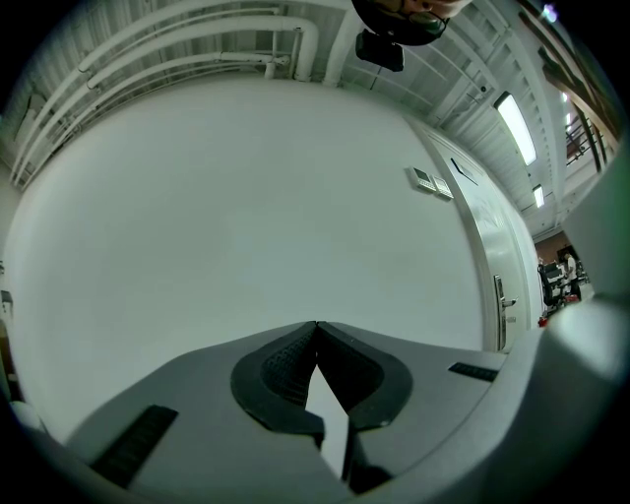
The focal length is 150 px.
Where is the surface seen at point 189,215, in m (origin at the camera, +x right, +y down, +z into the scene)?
(-0.233, -0.065, 0.225)

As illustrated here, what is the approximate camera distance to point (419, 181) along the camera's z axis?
0.39 metres

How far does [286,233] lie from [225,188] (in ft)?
0.52

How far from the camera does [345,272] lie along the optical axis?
250 millimetres

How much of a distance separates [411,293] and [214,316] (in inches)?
14.02

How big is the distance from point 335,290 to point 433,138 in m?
1.23

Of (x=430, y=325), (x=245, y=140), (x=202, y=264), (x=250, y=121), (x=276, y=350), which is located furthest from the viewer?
(x=250, y=121)

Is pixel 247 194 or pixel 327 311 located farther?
pixel 247 194

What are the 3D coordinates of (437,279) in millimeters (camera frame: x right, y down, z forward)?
(294, 69, 295)

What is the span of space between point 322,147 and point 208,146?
0.30 m

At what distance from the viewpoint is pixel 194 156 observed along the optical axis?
0.885 feet

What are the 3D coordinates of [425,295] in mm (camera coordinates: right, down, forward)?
(240, 99, 273)

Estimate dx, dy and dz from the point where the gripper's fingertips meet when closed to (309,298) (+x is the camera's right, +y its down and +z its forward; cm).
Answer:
(-1.6, 2.2, 11.3)

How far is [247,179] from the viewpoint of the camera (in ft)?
0.89

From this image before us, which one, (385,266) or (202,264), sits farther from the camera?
(385,266)

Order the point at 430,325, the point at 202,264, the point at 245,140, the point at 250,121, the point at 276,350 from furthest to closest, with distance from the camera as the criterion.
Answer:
the point at 250,121 > the point at 245,140 > the point at 430,325 > the point at 202,264 > the point at 276,350

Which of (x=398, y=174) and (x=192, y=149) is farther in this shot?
(x=398, y=174)

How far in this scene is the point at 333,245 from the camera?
26.1 cm

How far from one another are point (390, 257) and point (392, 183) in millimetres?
225

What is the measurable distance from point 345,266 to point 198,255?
0.813 feet

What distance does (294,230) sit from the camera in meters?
0.26

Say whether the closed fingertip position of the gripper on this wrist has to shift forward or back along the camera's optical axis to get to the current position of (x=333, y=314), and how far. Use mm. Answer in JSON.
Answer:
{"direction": "forward", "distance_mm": 113}

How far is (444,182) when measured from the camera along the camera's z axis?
45.4 centimetres

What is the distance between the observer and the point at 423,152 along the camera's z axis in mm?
528

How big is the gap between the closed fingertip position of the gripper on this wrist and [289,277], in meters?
0.13

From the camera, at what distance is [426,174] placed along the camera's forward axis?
429 mm

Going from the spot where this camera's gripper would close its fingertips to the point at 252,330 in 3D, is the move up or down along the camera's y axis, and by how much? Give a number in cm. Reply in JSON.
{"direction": "down", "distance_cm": 6.3}
